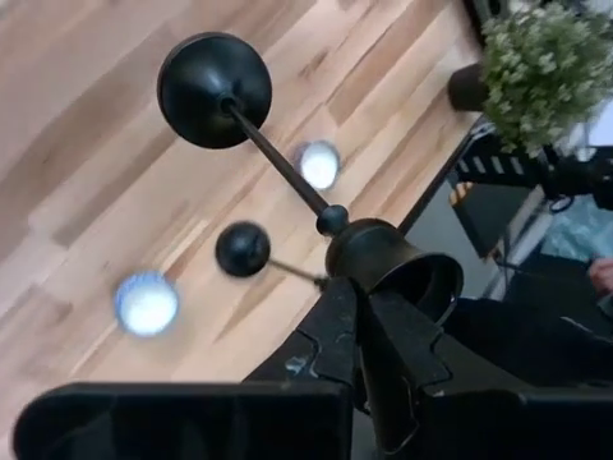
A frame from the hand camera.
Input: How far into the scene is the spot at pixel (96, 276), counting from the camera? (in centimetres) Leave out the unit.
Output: 41.7
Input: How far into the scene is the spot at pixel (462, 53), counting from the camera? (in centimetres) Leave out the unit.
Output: 67.4
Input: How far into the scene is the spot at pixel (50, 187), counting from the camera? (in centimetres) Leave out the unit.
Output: 38.5
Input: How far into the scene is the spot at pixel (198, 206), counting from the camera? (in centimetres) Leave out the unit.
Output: 46.6
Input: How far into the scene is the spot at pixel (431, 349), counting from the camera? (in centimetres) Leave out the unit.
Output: 6.7
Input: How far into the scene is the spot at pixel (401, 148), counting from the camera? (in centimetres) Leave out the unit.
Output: 62.8
